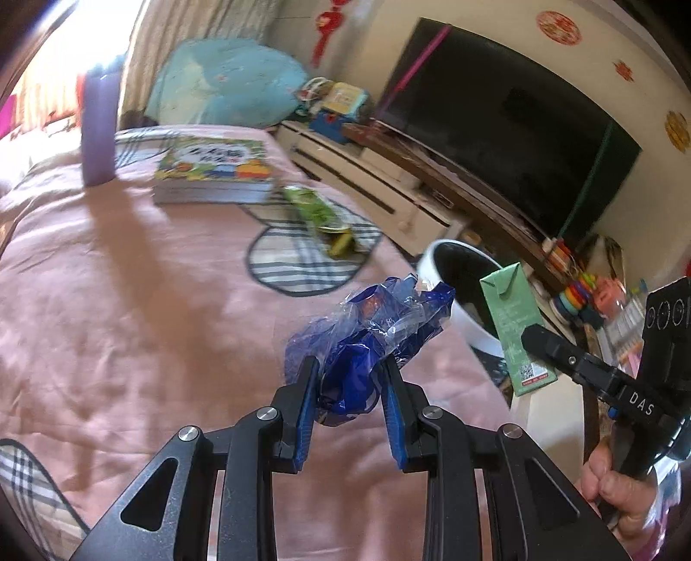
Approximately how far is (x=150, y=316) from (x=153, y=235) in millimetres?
103

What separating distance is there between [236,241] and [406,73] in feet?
3.846

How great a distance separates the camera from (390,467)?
0.171m

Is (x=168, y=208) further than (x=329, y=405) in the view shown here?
Yes

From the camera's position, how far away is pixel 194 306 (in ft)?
0.641

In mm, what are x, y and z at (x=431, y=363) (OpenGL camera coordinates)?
(81, -71, -251)

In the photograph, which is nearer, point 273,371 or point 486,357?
point 273,371

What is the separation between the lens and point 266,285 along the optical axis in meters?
0.244

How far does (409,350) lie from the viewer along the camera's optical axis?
12.4cm

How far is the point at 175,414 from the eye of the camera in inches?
5.36

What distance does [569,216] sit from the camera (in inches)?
30.97

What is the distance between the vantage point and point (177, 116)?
39.42 inches

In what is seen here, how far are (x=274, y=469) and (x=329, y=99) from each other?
4.955ft

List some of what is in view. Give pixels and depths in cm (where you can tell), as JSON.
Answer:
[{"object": "green drink pouch", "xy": [315, 212], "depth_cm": 31.0}, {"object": "white-rimmed trash bin", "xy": [449, 255], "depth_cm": 40.4}, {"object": "checked mat", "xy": [298, 268], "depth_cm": 27.4}, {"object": "TV cabinet", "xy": [376, 181], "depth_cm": 111.1}, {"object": "crumpled blue plastic wrapper", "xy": [372, 341], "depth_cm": 11.6}, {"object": "purple flask", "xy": [97, 130]}]

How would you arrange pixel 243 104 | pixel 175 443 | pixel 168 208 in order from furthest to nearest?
pixel 243 104, pixel 168 208, pixel 175 443

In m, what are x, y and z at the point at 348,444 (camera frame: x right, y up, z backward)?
(0.000, -0.112, -0.174)

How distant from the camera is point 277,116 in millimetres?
1225

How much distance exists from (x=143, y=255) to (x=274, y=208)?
0.177 m
